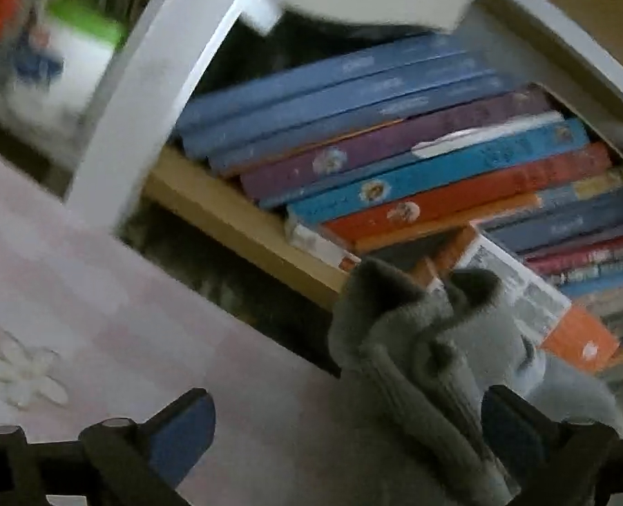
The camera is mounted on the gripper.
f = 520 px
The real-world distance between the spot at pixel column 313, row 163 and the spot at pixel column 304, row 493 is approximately 9.0 inches.
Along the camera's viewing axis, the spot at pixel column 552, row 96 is 13.6 inches out.
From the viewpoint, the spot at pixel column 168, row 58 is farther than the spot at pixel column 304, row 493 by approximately 2.3 inches.
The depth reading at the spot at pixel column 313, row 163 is 14.3 inches.
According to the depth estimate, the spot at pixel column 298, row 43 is 14.6 inches from the camera.
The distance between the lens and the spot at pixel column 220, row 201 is 13.5 inches.
